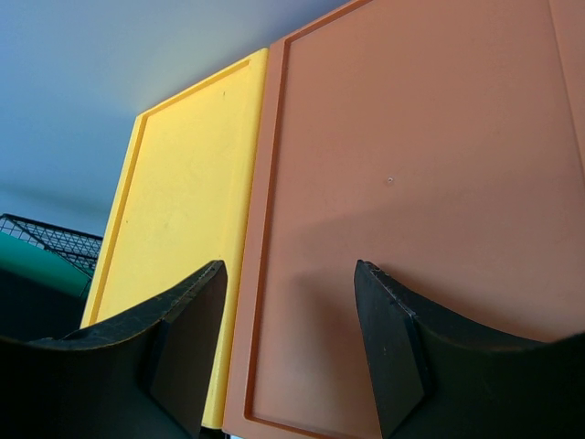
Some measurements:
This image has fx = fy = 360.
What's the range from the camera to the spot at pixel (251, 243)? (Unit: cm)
Approx. 20.9 centimetres.
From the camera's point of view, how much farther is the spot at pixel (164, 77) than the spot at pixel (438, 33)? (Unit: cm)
Approx. 10.7 centimetres.
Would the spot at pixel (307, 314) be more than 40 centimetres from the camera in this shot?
No.
